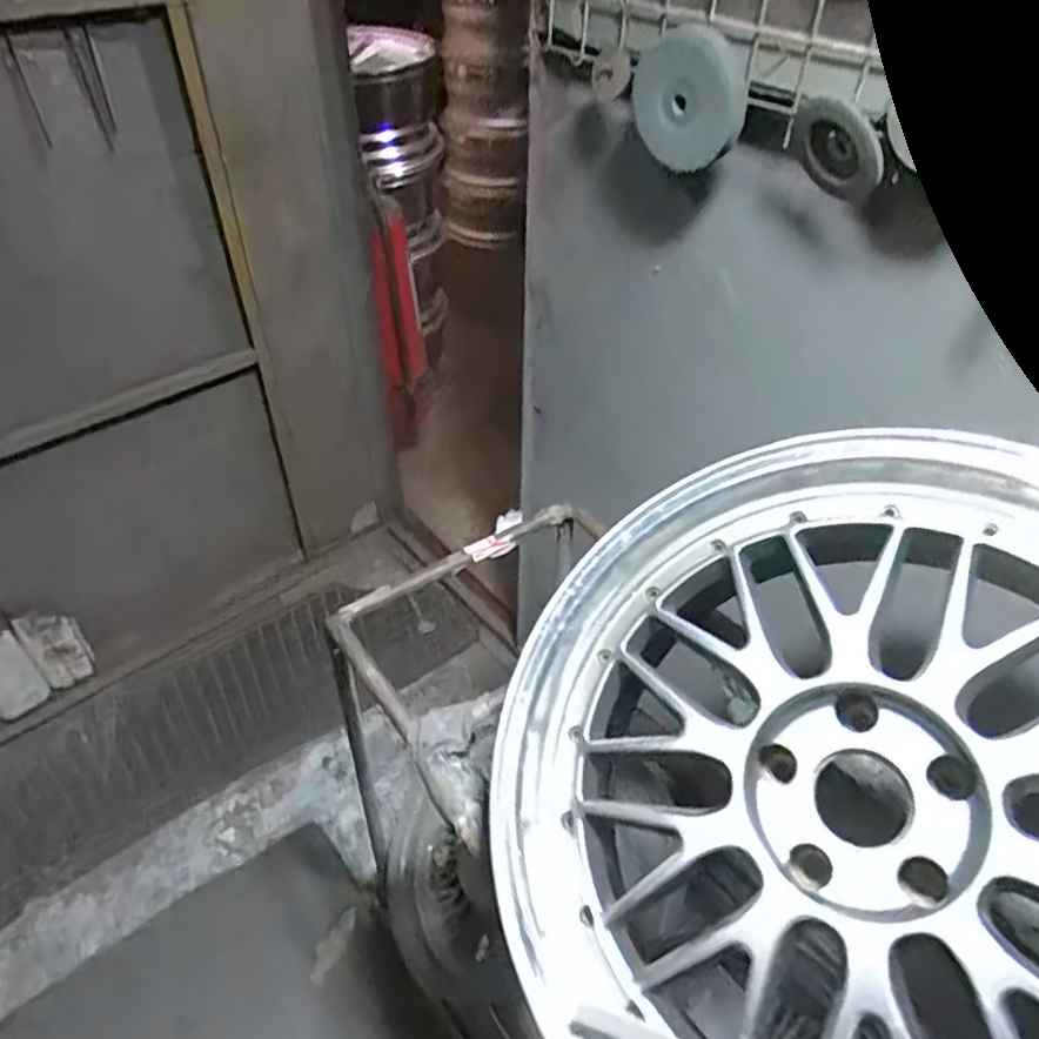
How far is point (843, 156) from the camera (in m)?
0.671
